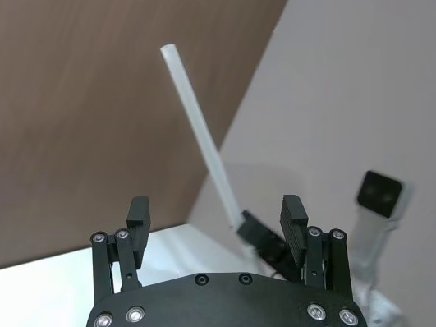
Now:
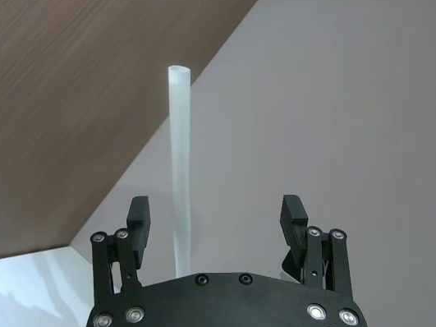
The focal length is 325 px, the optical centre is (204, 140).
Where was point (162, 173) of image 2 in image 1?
[253, 146]
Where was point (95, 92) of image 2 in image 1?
[171, 85]
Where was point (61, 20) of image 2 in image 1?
[125, 34]
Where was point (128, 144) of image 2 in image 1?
[215, 125]
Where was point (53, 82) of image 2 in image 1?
[134, 86]
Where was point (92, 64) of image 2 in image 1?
[161, 62]
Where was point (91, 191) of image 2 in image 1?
[193, 174]
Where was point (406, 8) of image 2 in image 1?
out of view
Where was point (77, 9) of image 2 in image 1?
[135, 20]
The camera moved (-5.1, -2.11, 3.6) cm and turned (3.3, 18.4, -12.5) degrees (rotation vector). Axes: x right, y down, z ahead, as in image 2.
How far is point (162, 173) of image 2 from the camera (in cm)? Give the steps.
In image 1: (253, 146)
Lens distortion: small
Corrected for the turn = (253, 146) rotated by (-3.3, -18.4, 12.5) degrees = (144, 164)
Parallax in x = 144 - 162 = -18 px
Pixels from centre = 144 - 204 = -60 px
Depth = (focal length * move right - pixels from centre * move ahead) / parallax = (325 * (-5.1) - (-60) * 3.6) / (-18) = (-1657.5 - (-216)) / (-18) = -1441.5 / (-18) = 80.1 cm
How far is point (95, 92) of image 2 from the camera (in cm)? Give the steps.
In image 1: (171, 85)
Lens distortion: small
Corrected for the turn = (171, 85) rotated by (-3.3, -18.4, 12.5) degrees = (72, 82)
Parallax in x = 72 - 95 = -23 px
Pixels from centre = 72 - 204 = -132 px
Depth = (focal length * move right - pixels from centre * move ahead) / parallax = (325 * (-5.1) - (-132) * 3.6) / (-23) = (-1657.5 - (-475.2)) / (-23) = -1182.3 / (-23) = 51.4 cm
